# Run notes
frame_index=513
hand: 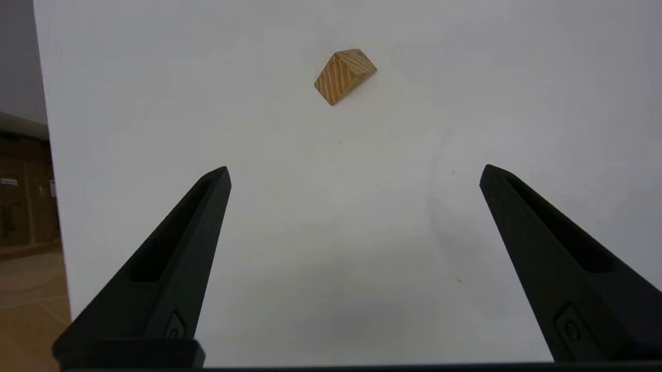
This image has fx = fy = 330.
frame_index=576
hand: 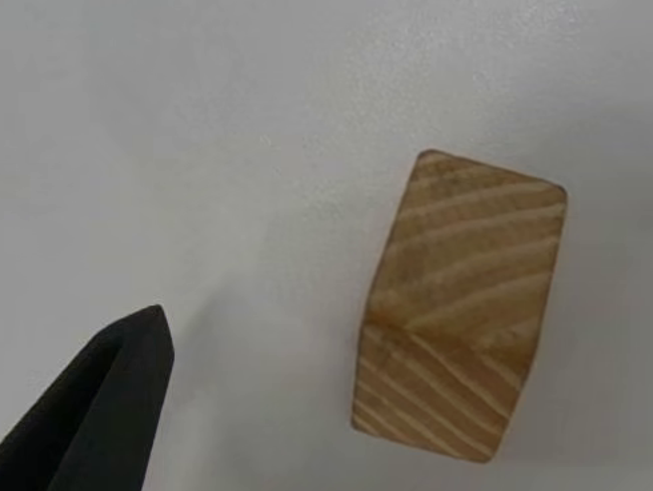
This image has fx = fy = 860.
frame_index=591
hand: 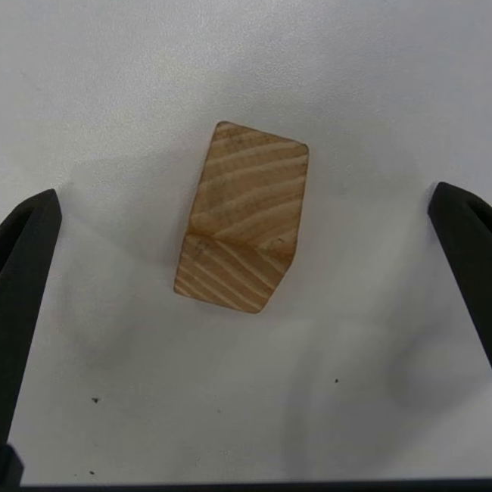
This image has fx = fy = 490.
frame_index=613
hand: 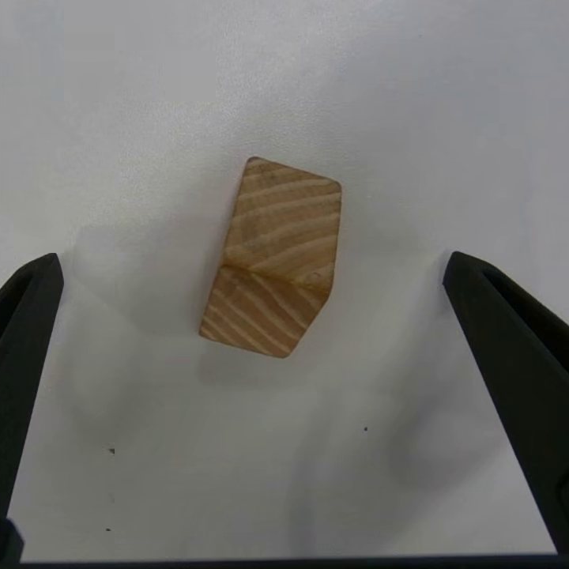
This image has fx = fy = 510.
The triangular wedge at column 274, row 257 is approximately 1 inch in width.
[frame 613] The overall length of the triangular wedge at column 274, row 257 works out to 2 inches.
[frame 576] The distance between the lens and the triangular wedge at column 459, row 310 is 5 inches.
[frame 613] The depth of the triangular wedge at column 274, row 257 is 4 inches.
